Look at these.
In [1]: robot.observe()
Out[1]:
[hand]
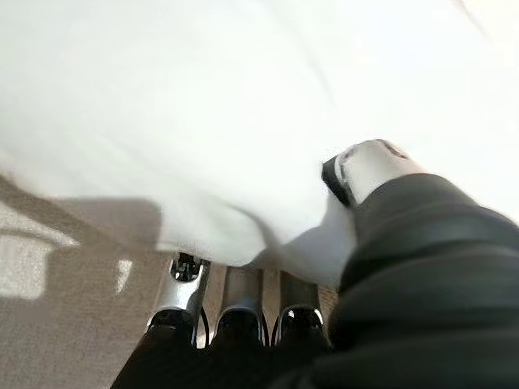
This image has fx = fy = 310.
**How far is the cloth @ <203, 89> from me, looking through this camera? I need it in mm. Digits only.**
85

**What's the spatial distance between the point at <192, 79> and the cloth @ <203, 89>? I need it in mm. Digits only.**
4

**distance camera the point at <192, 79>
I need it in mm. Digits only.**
84

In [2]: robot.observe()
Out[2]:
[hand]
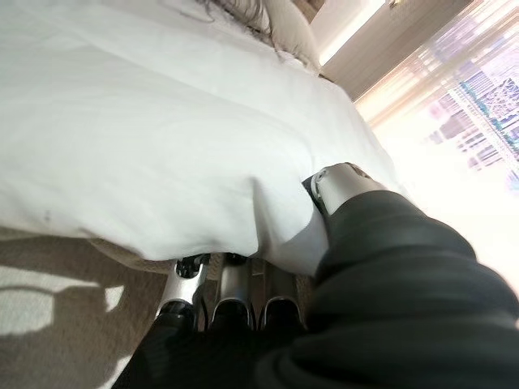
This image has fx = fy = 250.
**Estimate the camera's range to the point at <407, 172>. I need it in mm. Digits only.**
2576

